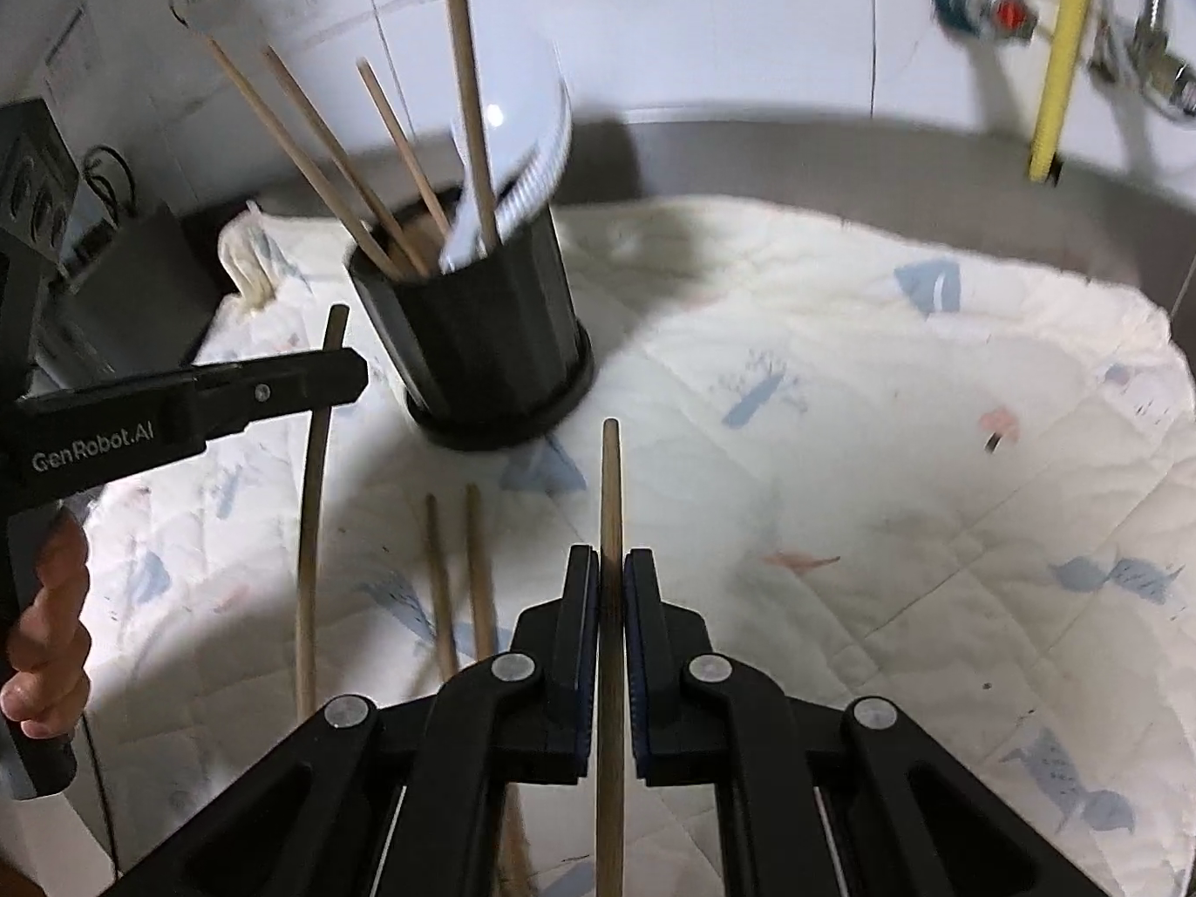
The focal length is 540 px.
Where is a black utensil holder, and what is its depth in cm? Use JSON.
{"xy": [489, 349], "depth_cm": 23.9}
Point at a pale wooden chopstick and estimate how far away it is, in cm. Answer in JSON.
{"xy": [431, 204], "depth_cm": 26.4}
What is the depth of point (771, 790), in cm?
5.2
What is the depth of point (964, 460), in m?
0.224
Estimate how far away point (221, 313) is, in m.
0.432
